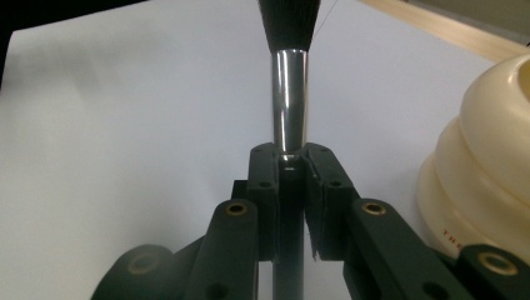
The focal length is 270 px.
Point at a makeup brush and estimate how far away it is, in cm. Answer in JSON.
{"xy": [288, 15], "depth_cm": 8.1}
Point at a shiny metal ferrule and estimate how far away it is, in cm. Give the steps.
Pixel: (289, 59)
Edge pixels: (290, 50), (290, 155)
Apparent size = 155 − 50 = 105 px
Actual size ≈ 3.3 cm
Depth = focal length × actual size / apparent size = 270 × 3.3 / 105 = 8.5 cm
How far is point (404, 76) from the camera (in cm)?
29.1
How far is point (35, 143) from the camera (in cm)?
26.0
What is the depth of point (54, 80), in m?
0.332
